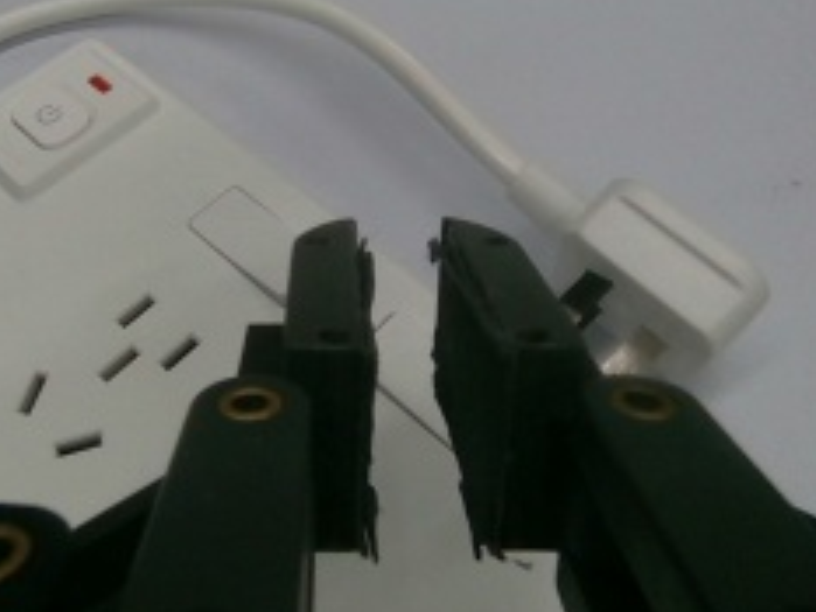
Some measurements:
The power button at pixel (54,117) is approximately 0.014 meters in width.
